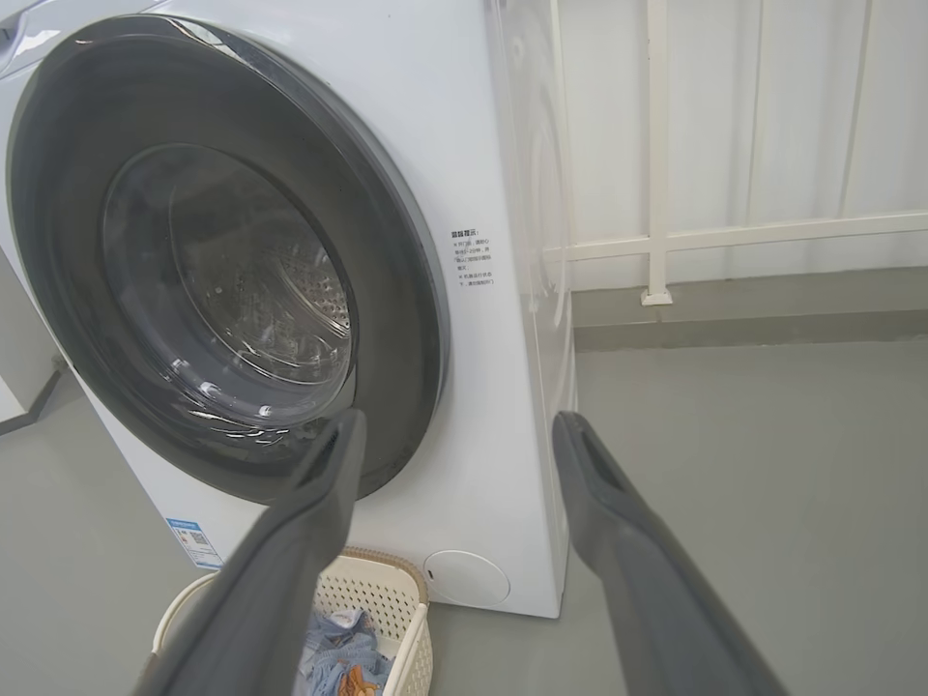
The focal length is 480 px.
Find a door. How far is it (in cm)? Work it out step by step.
Position in the image: (396, 319)
Edge pixels: (38, 67), (417, 446)
Size in pixels = √((417 − 38)² + (446 − 67)²) = 536 px
True size ≈ 45.1 cm
Depth = focal length × true size / size in pixels = 480 × 45.1 / 536 = 40.4 cm
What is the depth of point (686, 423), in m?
0.902
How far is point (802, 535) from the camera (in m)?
0.639
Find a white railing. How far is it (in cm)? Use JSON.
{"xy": [793, 227], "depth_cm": 108.8}
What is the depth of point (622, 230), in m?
1.196
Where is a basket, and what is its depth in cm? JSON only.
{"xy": [378, 599], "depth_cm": 60.9}
